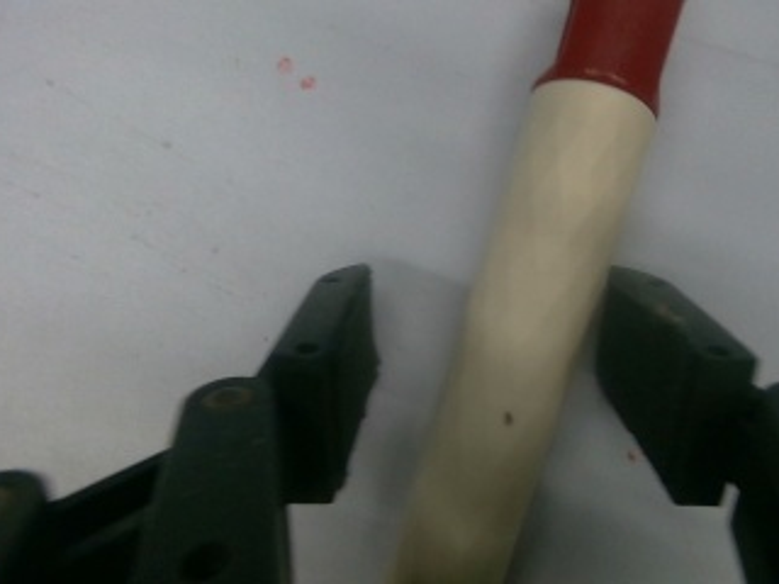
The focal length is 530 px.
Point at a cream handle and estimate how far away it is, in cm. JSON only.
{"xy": [551, 244], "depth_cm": 8.2}
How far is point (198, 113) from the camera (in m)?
0.111
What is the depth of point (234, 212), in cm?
11.0
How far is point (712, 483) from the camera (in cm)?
7.0
